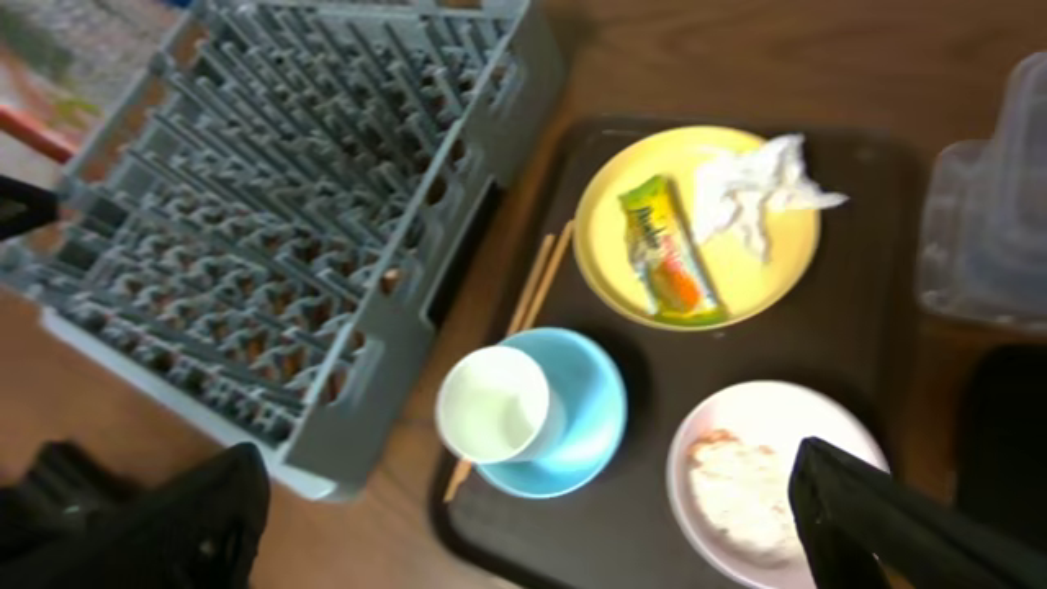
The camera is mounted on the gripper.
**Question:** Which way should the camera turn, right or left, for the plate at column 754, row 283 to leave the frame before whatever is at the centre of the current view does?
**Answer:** left

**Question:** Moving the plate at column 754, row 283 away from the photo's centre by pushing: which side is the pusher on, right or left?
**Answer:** left

